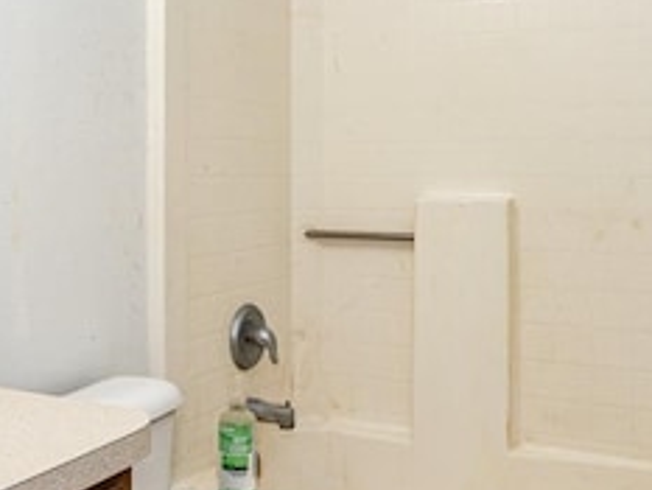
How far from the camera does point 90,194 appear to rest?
1.80 meters

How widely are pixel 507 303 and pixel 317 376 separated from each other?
61 cm

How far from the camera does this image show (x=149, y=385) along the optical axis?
1.70 metres

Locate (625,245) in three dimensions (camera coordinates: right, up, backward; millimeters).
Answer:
(766, 6, -2270)

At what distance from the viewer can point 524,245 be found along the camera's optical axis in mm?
2359

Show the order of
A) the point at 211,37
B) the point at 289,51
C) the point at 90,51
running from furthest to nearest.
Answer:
the point at 289,51 > the point at 211,37 > the point at 90,51

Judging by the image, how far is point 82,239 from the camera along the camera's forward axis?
5.86 feet

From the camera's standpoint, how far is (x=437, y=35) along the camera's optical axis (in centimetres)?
240

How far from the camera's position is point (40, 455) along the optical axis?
0.97 m

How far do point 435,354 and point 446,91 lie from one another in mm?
727

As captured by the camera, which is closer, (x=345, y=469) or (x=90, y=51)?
(x=90, y=51)

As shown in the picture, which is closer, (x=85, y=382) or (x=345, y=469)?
(x=85, y=382)

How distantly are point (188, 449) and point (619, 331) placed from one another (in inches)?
44.6

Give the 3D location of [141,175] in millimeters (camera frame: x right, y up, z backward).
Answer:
(-426, 163, -1948)

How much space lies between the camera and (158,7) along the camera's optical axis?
6.28 feet

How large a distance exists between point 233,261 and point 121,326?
42 centimetres

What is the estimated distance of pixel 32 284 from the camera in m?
1.65

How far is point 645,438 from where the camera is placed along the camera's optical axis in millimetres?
2280

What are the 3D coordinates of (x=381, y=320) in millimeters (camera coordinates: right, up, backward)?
(157, -212, -2526)

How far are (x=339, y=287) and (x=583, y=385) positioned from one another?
715 mm

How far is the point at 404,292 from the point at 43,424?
5.02 ft

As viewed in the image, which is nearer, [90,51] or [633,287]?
[90,51]

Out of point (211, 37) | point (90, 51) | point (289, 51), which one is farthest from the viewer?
point (289, 51)
